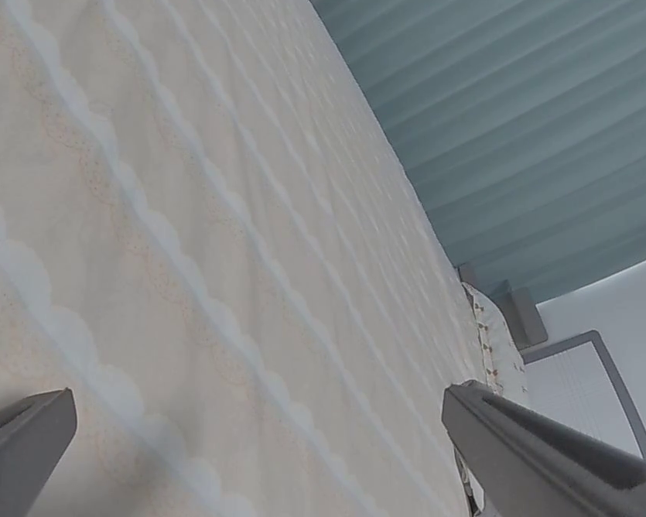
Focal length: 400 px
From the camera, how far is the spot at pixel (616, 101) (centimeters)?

134.9

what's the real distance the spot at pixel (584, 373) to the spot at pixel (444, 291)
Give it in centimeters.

93.5

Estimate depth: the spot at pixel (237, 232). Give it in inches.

10.0

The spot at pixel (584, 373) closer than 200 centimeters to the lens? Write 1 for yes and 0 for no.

1

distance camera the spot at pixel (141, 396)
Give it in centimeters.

14.8

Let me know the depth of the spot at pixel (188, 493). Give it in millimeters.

152

